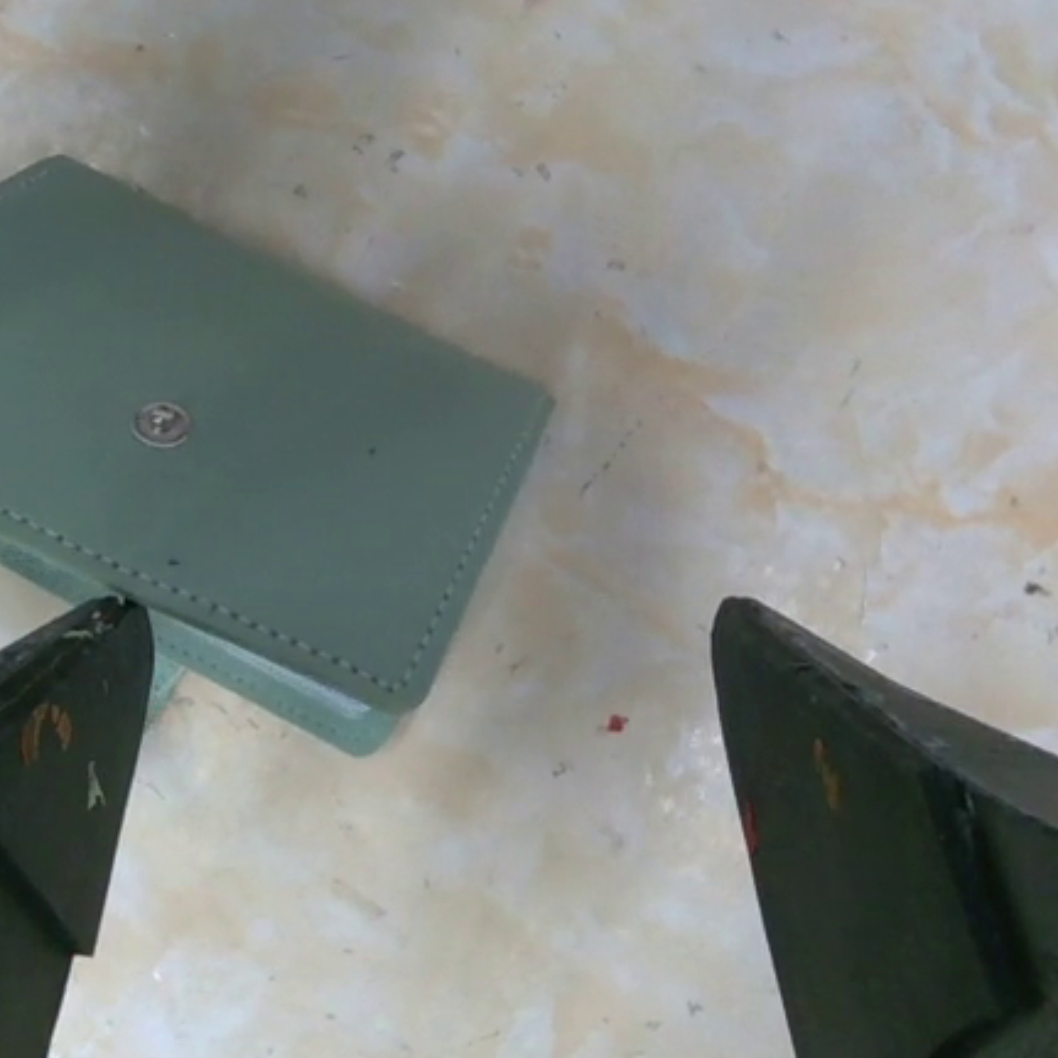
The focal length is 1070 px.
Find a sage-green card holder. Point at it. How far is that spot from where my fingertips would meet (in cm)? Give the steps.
Where the fingertips would meet: at (421, 623), depth ~ 14.9 cm
Sage-green card holder: at (177, 430), depth ~ 15.9 cm
Forward = object depth - fingertip depth = 15.9 - 14.9 = 1.0 cm
Right of the fingertips ~ -3.7 cm
Down from the fingertips ~ -2.7 cm
Straight-line distance = sqrt(forward**2 + right**2 + down**2) = sqrt(1.0**2 + (-3.7)**2 + (-2.7)**2) = 4.7 cm
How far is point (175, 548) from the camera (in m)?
0.15
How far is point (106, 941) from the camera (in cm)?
21.9
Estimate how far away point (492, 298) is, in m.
0.20
